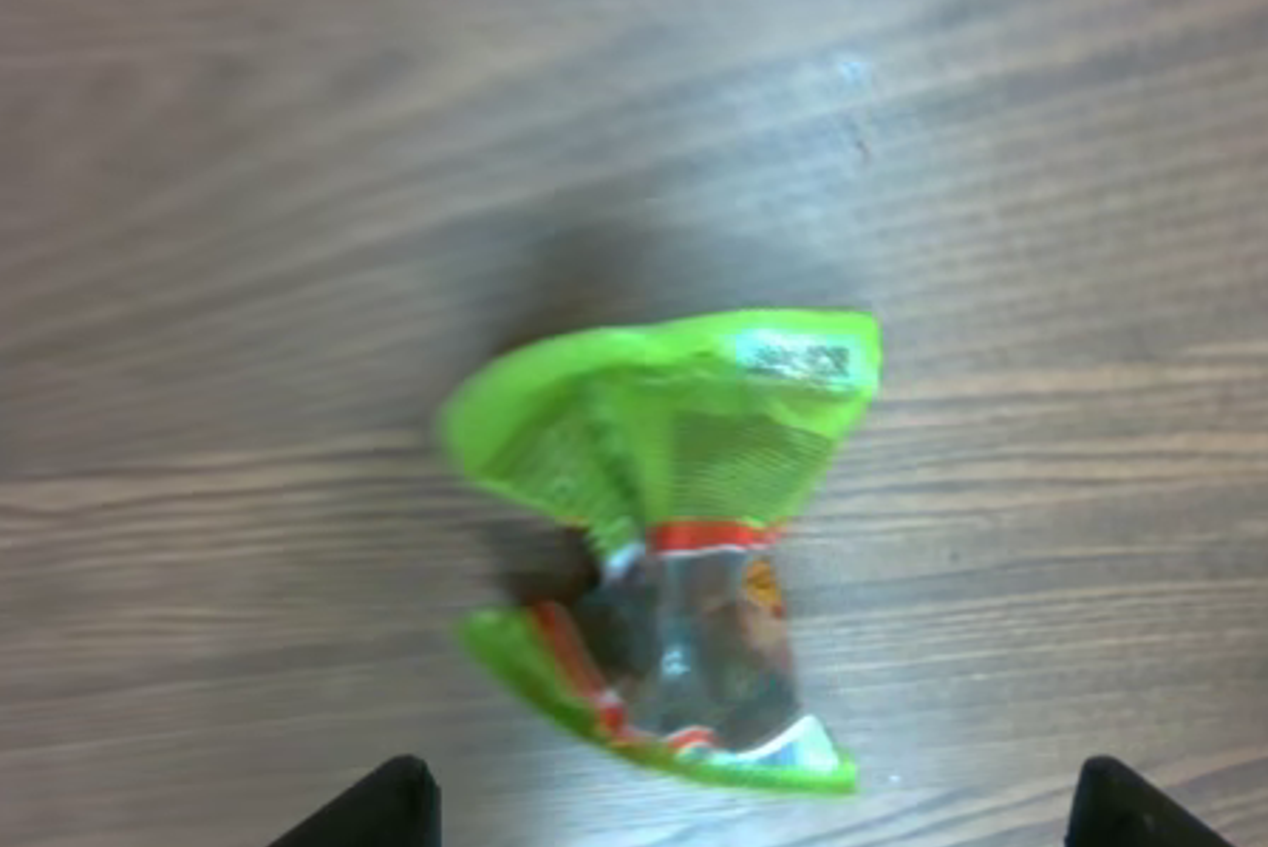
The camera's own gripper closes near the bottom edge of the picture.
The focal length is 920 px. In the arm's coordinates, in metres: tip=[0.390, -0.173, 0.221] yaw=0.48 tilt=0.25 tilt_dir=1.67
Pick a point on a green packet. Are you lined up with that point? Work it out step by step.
Green packet: at (658, 434)
Going straight down, the gripper lands at: (677, 459)
Gap right in the picture ≈ -0.006 m
Gap up in the picture ≈ 0.008 m
Picture right, in the arm's axes = (cos(yaw), sin(yaw)) = (cos(0.48), sin(0.48)) = (0.887, 0.462)
Picture up, in the arm's axes = (-sin(yaw), cos(yaw)) = (-0.462, 0.887)
Move = gap right × picture right + gap up × picture up = -0.006 × (0.887, 0.462) + 0.008 × (-0.462, 0.887) = (-0.009, 0.004) m
New position = tip + move = (0.390, -0.173) + (-0.009, 0.004) = (0.381, -0.169) m
Length of the move = √((-0.009)² + 0.004²) = 0.010 m
Lined up (within 0.02 m)? 0.010 < 0.02, so yes
